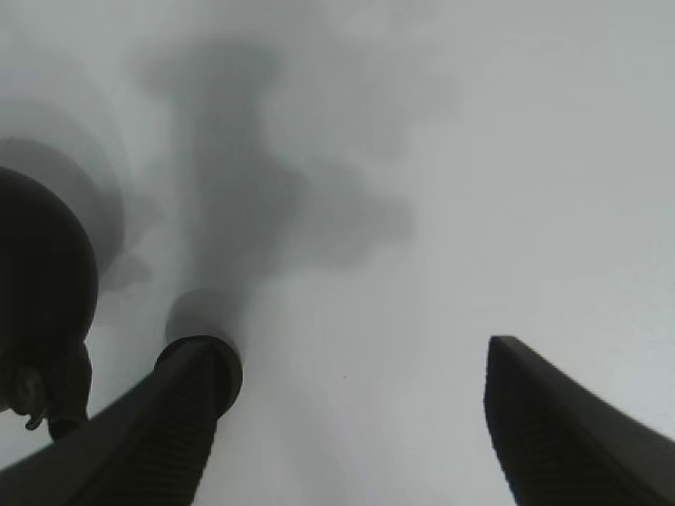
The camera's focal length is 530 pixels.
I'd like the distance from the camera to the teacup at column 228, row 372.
Somewhere near 291 mm.
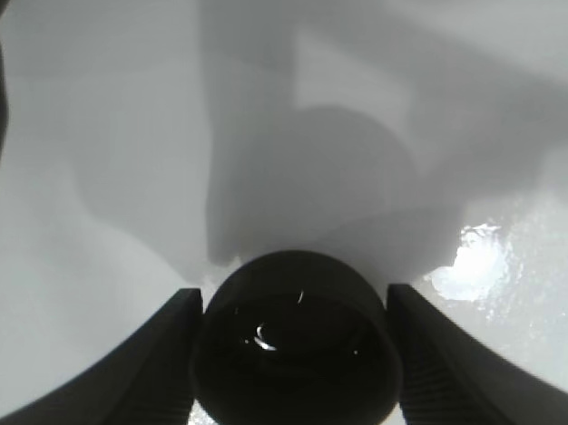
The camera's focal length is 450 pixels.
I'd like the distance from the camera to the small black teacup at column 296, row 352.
Somewhere near 134 mm.
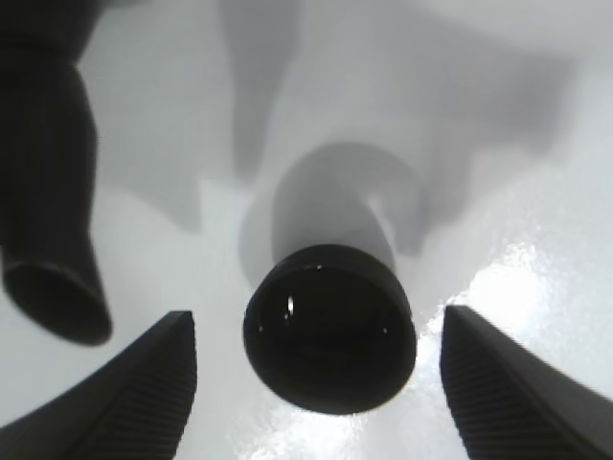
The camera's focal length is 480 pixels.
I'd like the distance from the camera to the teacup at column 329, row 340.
Somewhere near 173 mm.
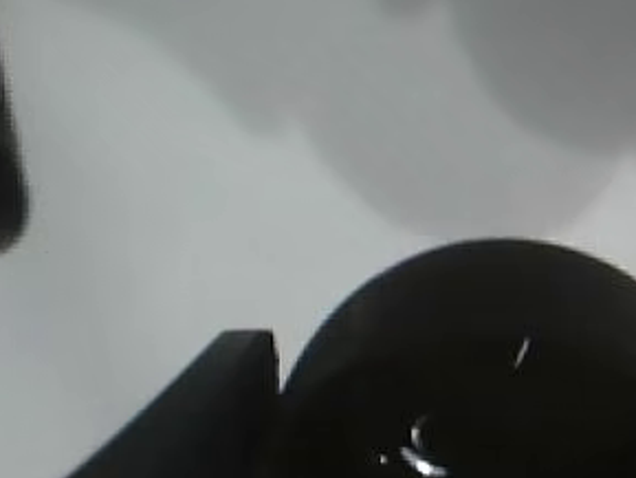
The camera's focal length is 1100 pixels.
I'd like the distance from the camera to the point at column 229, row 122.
Somewhere near 188 mm.
